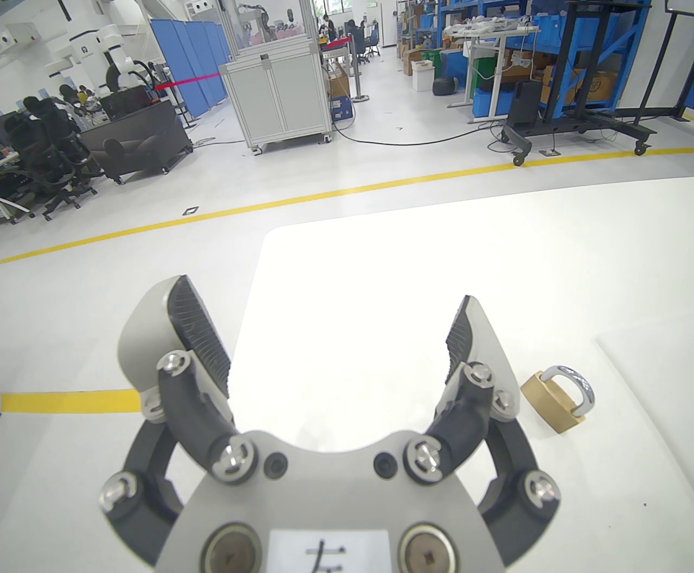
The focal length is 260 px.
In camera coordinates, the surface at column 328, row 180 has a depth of 2.19 meters.
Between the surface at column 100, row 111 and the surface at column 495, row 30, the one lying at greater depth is the surface at column 100, row 111.
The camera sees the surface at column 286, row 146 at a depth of 3.01 meters.
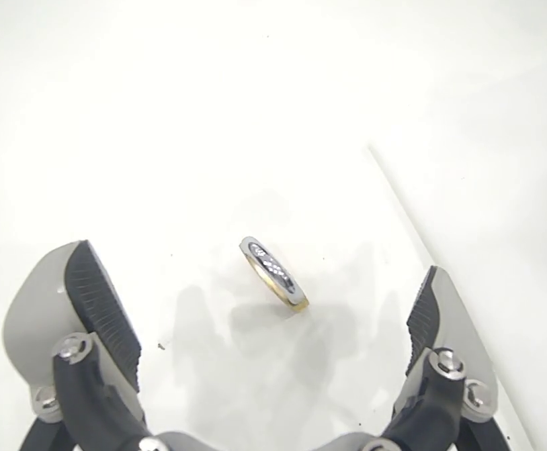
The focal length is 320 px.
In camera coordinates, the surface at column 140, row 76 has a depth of 0.23 meters.
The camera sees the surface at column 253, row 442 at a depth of 0.16 meters.
